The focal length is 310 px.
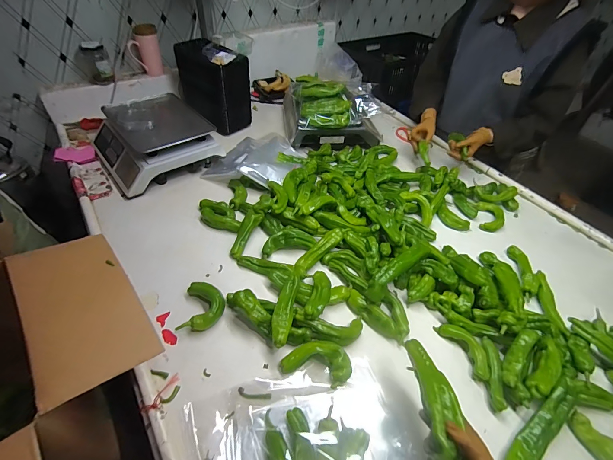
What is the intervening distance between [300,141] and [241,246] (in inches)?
18.78

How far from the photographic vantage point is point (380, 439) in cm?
53.5

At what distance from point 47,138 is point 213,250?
882 millimetres

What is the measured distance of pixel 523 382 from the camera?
582 millimetres

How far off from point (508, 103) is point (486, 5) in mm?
287

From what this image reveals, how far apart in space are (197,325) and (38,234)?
56.3 cm

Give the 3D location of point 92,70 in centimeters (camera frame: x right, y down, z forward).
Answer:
(-71.7, -53.5, 105.1)

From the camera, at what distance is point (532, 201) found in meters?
0.968

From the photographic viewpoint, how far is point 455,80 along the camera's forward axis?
3.403ft

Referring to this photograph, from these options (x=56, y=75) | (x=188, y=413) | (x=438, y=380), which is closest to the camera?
(x=438, y=380)

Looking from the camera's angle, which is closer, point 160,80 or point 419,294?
point 419,294

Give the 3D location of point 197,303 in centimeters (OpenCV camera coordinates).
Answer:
(-23.4, 15.8, 67.6)

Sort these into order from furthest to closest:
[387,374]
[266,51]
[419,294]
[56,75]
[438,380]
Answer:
[266,51], [56,75], [419,294], [387,374], [438,380]

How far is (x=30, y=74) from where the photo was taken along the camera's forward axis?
101.3 cm

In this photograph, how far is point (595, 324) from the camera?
0.678m

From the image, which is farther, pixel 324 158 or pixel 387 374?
pixel 324 158

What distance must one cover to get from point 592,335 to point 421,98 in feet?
2.801

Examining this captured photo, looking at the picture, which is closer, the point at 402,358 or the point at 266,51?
the point at 402,358

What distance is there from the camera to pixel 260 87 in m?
1.335

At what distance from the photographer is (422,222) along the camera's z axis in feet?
2.878

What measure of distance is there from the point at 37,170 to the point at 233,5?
938mm

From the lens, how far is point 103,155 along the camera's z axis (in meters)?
0.957

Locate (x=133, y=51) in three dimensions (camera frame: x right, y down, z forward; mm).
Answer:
(-605, -626, 1100)
